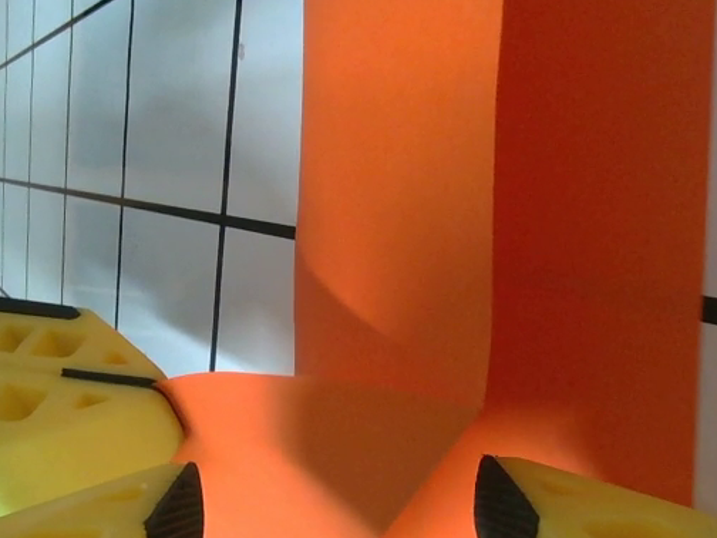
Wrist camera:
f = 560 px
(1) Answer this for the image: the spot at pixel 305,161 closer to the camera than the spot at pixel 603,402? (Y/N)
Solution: N
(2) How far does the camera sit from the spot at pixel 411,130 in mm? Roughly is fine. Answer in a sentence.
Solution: The distance between the lens and the spot at pixel 411,130 is 130 mm.
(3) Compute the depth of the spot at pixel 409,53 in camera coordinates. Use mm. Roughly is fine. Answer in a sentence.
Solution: Measured from the camera, the spot at pixel 409,53 is 130 mm away.
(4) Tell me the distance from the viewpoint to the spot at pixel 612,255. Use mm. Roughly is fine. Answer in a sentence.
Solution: The camera is separated from the spot at pixel 612,255 by 97 mm.
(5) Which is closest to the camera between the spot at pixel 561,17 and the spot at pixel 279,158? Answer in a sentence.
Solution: Weighing the spot at pixel 561,17 against the spot at pixel 279,158 for camera distance, the nearer is the spot at pixel 561,17.
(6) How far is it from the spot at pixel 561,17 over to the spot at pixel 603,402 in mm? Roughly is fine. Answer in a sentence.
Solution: The distance separating the spot at pixel 561,17 and the spot at pixel 603,402 is roughly 68 mm.
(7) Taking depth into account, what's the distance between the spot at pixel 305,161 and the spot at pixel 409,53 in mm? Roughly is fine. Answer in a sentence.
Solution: A string stretched from the spot at pixel 305,161 to the spot at pixel 409,53 would measure 44 mm.
